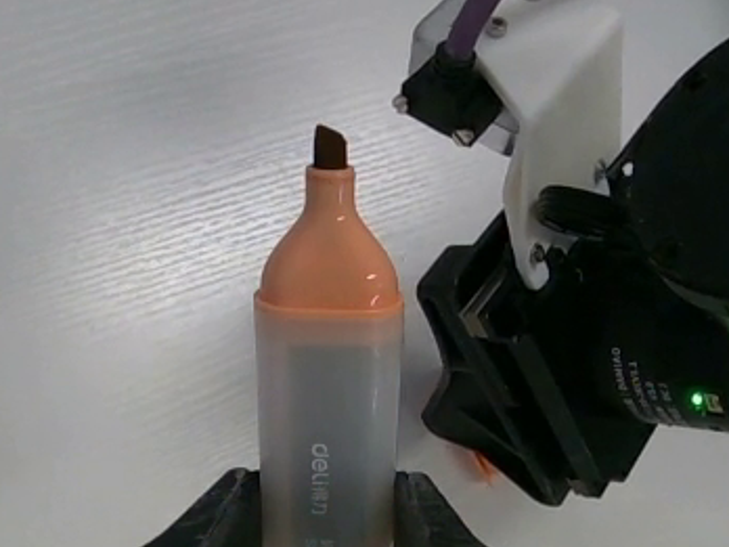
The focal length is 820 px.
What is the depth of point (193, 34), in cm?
34.6
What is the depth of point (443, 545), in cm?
10.4
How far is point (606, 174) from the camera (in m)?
0.230
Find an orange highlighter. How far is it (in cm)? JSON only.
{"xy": [327, 300], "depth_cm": 12.3}
